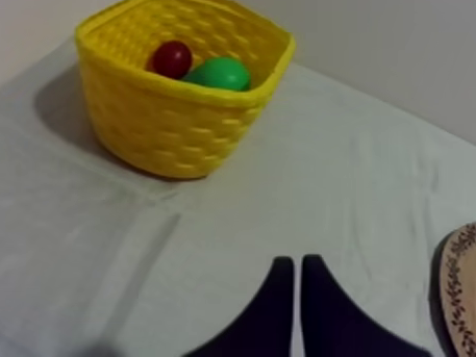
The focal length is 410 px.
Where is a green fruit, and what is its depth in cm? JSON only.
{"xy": [218, 73], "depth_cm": 40.9}
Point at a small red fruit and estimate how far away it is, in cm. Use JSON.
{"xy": [171, 57], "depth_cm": 43.9}
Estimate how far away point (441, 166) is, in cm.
55.2
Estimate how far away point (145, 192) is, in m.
0.341
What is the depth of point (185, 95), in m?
0.280
